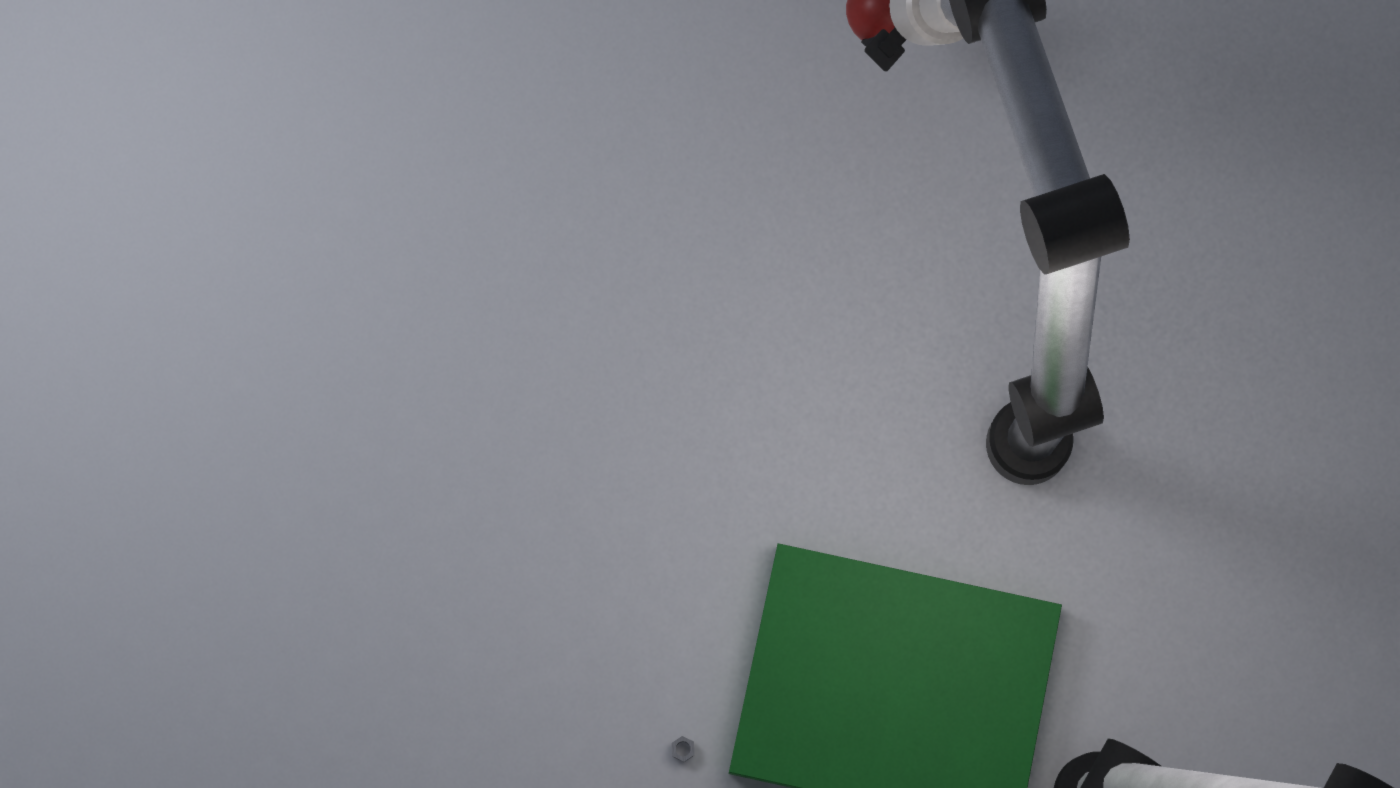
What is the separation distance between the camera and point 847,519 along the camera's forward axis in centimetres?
220.9

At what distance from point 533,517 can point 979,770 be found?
1.459 feet

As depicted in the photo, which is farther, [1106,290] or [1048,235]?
[1106,290]

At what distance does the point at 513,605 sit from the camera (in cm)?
219.3

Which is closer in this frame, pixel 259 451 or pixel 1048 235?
pixel 1048 235

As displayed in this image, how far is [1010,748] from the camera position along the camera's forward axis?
2.144m

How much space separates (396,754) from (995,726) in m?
0.516

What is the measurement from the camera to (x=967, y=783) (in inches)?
84.15

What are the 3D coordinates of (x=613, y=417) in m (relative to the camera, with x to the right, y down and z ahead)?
(-0.077, 0.021, 2.228)

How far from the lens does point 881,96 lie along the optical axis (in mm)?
2289

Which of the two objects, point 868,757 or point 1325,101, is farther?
point 1325,101

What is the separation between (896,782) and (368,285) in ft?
2.107

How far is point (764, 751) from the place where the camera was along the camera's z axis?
84.37 inches

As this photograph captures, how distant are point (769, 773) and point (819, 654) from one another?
110mm

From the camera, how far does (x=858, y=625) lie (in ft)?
7.103

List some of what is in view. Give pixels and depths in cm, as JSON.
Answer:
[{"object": "nut", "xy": [683, 757], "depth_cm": 215.6}]

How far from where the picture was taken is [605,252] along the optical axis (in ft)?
7.410

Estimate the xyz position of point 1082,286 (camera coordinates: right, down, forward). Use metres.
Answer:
(0.278, -0.078, 1.822)
